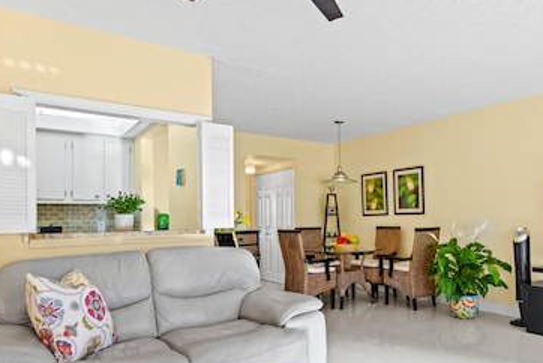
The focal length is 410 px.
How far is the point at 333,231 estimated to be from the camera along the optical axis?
23.5 ft

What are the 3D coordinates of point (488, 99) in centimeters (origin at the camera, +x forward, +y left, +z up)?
(445, -248, 93)

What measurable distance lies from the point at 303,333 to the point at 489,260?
2.65m

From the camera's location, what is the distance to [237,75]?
415cm

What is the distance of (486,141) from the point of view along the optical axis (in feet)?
15.3

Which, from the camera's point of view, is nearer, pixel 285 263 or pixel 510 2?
pixel 510 2

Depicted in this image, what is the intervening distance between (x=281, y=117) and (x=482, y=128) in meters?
2.59

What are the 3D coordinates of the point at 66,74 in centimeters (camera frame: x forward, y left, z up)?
(319, 136, 71)

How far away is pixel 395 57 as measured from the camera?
349 centimetres

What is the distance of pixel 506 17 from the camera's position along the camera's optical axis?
2.67 m

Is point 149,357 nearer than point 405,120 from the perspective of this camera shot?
Yes

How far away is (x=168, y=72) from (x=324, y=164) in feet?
13.9

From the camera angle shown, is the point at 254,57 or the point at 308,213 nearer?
the point at 254,57

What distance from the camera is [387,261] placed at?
17.4 ft

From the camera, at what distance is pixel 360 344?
3498 mm

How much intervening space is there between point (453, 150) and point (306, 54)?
2672 mm

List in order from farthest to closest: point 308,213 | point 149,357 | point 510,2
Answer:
point 308,213 → point 510,2 → point 149,357

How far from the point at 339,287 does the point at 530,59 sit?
329 cm

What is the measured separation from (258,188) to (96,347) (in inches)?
234

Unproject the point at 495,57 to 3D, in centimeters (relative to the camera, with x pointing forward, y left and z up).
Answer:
(332, -191, 105)

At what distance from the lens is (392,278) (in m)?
4.97

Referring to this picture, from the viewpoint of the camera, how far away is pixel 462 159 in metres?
4.97

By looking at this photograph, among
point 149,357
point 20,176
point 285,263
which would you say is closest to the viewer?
point 149,357
